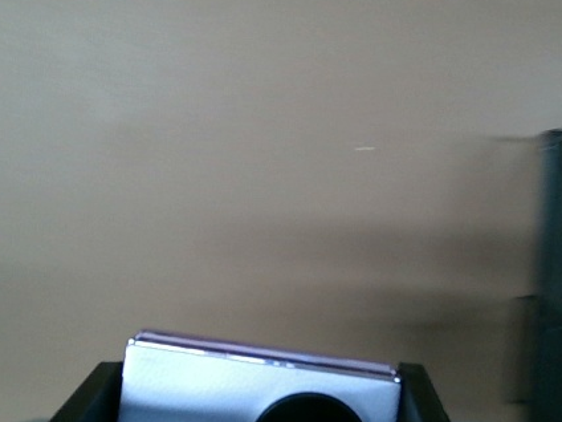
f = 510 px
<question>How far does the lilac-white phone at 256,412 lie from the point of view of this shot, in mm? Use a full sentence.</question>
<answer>Looking through the camera, the lilac-white phone at 256,412 is about 137 millimeters away.</answer>
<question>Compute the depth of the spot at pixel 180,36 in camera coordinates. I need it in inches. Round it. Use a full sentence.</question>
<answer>The camera is separated from the spot at pixel 180,36 by 15 inches.</answer>
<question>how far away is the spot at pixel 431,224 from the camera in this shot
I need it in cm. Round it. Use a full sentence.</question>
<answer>The spot at pixel 431,224 has a depth from the camera of 40 centimeters.</answer>
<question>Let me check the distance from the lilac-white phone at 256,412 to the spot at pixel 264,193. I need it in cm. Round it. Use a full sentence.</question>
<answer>The straight-line distance between the lilac-white phone at 256,412 and the spot at pixel 264,193 is 27 centimeters.</answer>
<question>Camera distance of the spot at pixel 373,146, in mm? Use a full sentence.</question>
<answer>The distance from the camera to the spot at pixel 373,146 is 397 millimeters.</answer>
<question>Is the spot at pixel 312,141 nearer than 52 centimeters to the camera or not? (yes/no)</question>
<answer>yes</answer>
